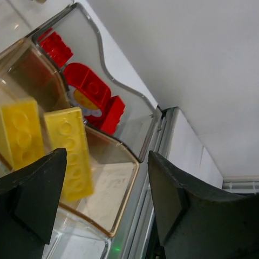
The spot at pixel [180, 110] and the red bricks at [89, 86] differ in depth, and the closer of them is the red bricks at [89, 86].
Comparing the spot at pixel [87, 180] and the box at [102, 54], the smaller distance from the camera belongs to the spot at pixel [87, 180].
As the crow flies, the red bricks at [89, 86] to the box at [102, 54] is 4.5 cm.
Between the spot at pixel [156, 60] and the spot at pixel [180, 216], the object deeper in the scene is the spot at pixel [156, 60].
